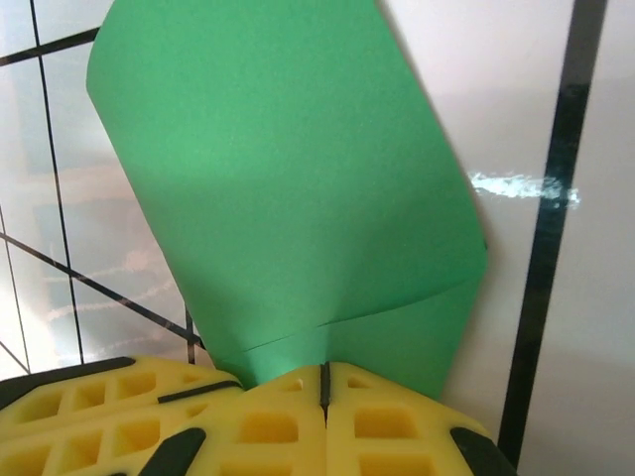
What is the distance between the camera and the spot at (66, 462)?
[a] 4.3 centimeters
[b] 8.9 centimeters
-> [b]
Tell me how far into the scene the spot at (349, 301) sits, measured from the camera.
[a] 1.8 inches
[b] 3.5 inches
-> [b]
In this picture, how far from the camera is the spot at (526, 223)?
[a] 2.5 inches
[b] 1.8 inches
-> [a]
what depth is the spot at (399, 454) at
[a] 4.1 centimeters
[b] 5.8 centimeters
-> [b]
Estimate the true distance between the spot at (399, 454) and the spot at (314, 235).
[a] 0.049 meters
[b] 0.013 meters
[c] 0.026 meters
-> [a]
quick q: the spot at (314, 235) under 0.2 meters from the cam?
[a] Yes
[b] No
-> [a]
